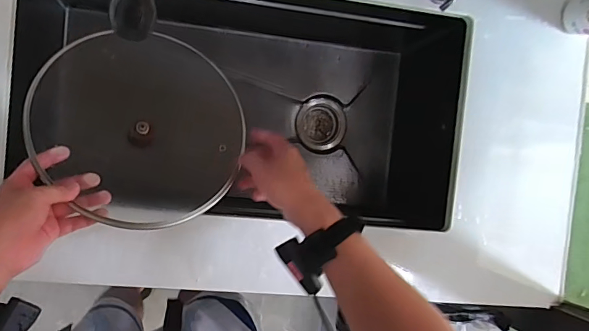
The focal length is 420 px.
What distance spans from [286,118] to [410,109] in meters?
0.245

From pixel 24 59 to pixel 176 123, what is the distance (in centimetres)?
27.4

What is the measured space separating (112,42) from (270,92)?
0.322 metres

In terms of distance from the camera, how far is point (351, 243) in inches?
18.31

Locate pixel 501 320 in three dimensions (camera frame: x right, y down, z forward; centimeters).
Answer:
(35.9, 27.3, 78.1)

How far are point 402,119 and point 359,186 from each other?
0.162 meters

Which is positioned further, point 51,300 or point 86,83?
point 51,300

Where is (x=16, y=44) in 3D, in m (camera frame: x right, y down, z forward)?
(-0.399, -0.174, 0.571)

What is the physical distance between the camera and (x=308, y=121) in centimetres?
93.4

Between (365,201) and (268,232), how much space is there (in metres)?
0.325

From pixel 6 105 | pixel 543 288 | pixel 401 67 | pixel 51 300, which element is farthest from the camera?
pixel 51 300

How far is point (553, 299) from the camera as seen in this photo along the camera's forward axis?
2.537 ft

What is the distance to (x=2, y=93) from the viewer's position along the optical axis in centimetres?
55.5

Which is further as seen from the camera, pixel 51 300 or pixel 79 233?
pixel 51 300

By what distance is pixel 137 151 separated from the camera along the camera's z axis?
76.9cm

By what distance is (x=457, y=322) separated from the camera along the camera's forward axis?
29.72 inches

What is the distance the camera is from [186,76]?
759 mm

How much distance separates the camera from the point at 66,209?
1.603ft

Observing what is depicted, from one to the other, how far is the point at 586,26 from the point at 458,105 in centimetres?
21.8

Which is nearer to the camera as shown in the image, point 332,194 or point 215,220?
point 215,220

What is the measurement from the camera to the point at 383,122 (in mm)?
918

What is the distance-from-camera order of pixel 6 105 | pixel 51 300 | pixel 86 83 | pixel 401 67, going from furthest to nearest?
pixel 51 300
pixel 401 67
pixel 86 83
pixel 6 105

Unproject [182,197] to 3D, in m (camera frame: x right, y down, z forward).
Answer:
(-0.221, 0.064, 0.808)
